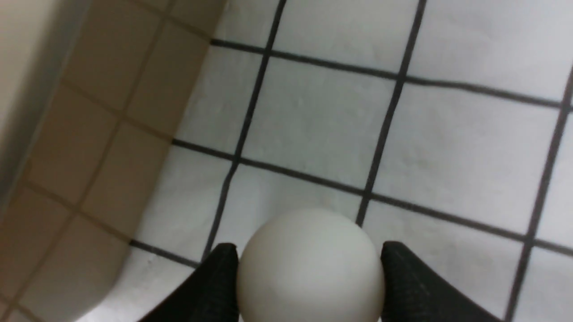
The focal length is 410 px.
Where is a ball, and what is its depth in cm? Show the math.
Location: (311, 273)
Edges: (238, 265), (381, 265)
Size in the image = 381 - 238 = 143 px
Real size ≈ 3.7 cm
Distance from the camera = focal length * real size / size in the image = 410 * 3.7 / 143 = 10.6 cm
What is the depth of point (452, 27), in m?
0.126
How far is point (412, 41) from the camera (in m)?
0.129
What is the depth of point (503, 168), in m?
0.118
